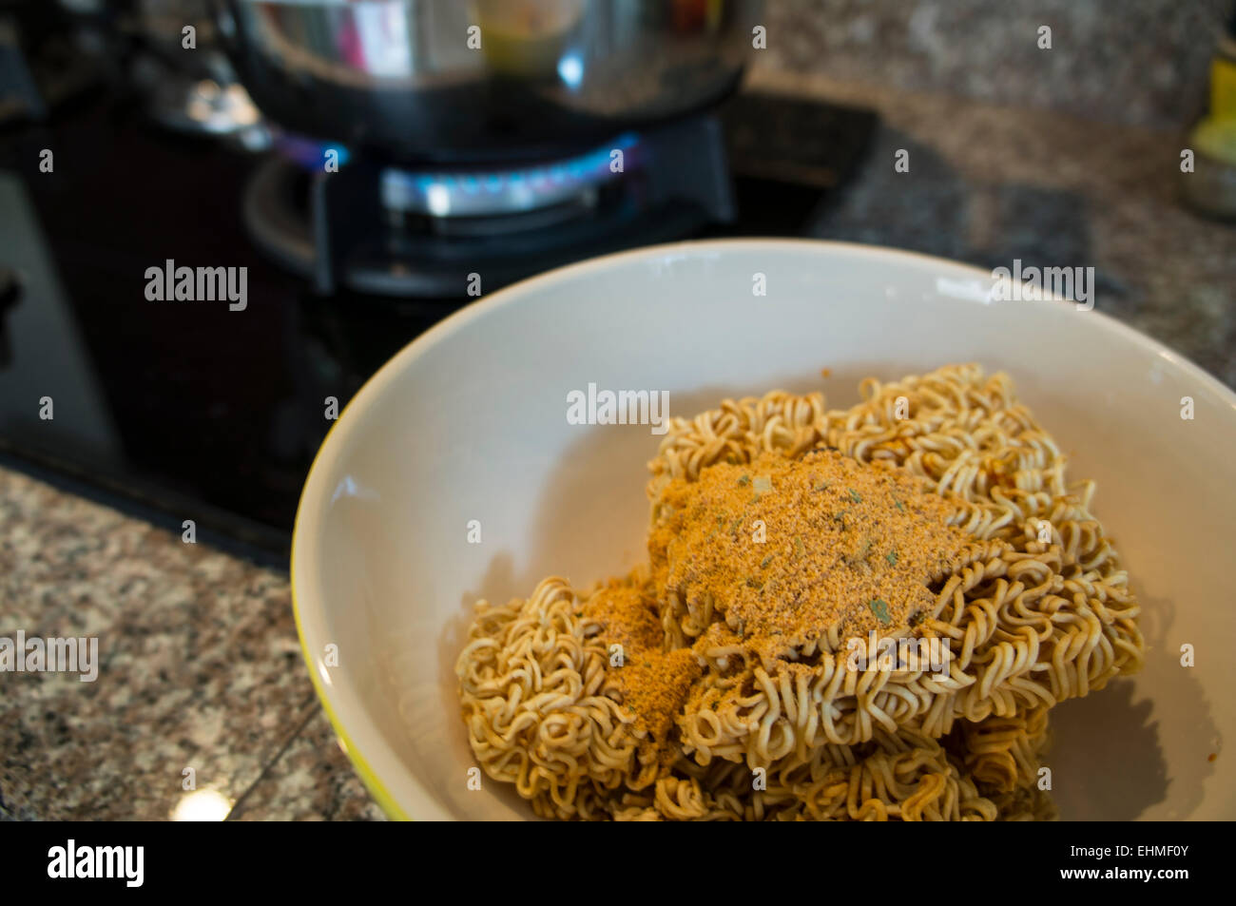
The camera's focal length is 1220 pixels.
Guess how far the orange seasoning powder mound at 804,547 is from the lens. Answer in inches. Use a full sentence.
Measured from the camera, the orange seasoning powder mound at 804,547 is 8.9 inches away.
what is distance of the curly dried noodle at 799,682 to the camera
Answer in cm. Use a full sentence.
In this image, the depth of the curly dried noodle at 799,682 is roughly 21.5 centimetres.
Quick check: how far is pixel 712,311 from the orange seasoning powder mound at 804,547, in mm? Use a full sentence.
The distance of pixel 712,311 from the orange seasoning powder mound at 804,547 is about 81 millimetres.
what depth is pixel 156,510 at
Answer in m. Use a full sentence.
Along the camera's viewing axis, pixel 156,510 is 0.301 metres out.
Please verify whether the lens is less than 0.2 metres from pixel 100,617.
No.
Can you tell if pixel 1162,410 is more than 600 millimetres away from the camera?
No.
